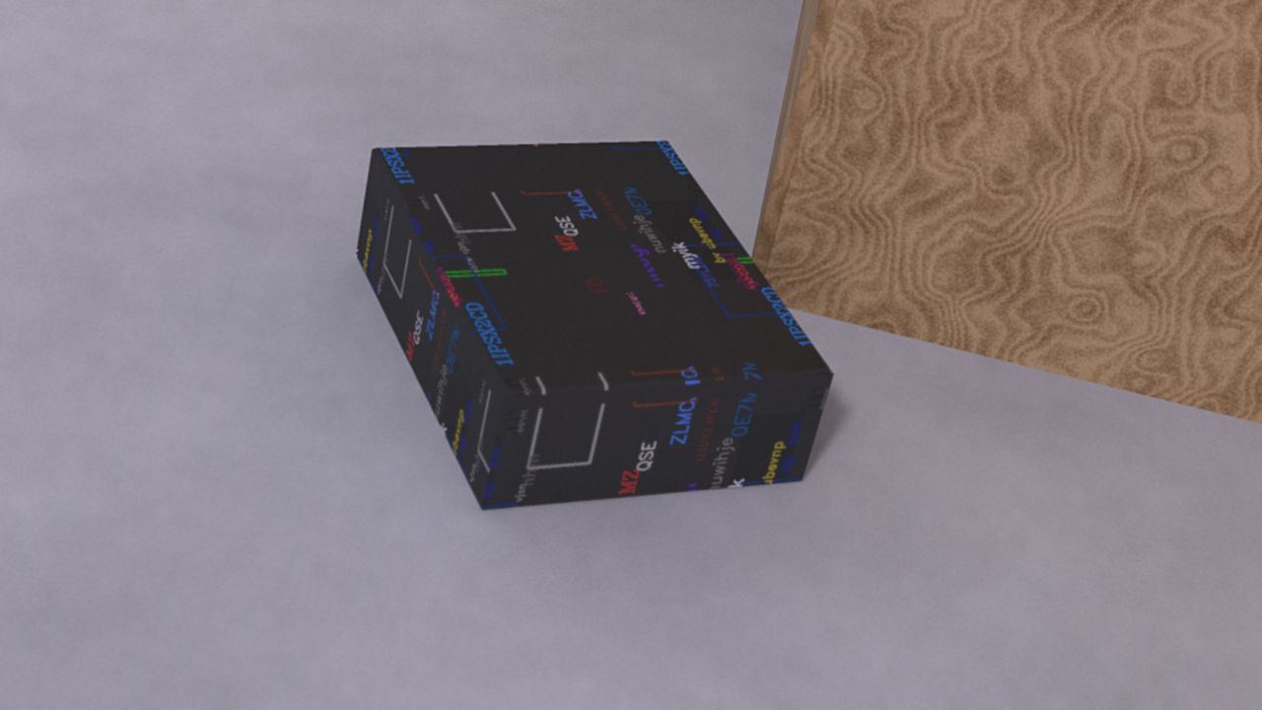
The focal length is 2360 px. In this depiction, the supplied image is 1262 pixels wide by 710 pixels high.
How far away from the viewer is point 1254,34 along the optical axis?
0.496 m

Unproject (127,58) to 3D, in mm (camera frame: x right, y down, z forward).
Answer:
(-125, -74, 585)

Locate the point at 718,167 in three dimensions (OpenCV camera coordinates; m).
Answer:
(0.022, -0.048, 0.598)

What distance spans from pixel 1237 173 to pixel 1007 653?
0.414 ft

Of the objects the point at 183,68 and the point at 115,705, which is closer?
the point at 115,705

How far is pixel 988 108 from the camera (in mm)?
514

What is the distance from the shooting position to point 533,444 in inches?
18.06

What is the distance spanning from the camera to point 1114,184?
1.706ft

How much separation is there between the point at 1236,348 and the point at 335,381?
0.205 meters

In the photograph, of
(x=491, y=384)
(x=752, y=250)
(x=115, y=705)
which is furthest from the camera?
(x=752, y=250)

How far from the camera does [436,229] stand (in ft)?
1.613

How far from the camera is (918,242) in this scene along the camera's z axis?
535 millimetres

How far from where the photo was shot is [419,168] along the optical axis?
511 millimetres

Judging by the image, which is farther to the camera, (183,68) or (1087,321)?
(183,68)

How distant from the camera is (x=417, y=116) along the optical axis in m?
0.589

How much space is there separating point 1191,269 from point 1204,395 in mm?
34

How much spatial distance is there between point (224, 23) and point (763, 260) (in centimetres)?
16.3

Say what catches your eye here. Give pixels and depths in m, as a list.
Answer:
- box [586,322]: 0.474 m
